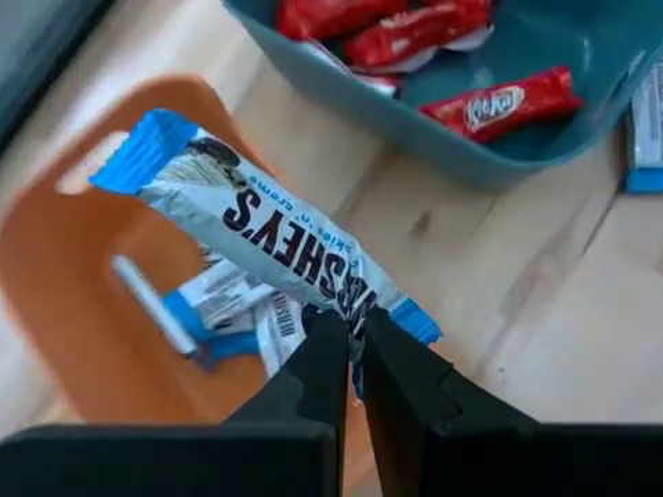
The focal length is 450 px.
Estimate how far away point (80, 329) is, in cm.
23.7
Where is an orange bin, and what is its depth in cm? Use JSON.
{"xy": [131, 384], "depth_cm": 23.5}
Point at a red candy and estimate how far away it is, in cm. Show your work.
Pixel: (484, 112)
Edges: (495, 87), (508, 130)
Size in pixels = √((508 - 495)² + (130 - 87)²) = 45 px
Real size ≈ 2.5 cm
Depth = focal length · real size / size in pixels = 450 · 2.5 / 45 = 25.0 cm
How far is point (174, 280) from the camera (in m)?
0.28
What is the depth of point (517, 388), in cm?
23.9
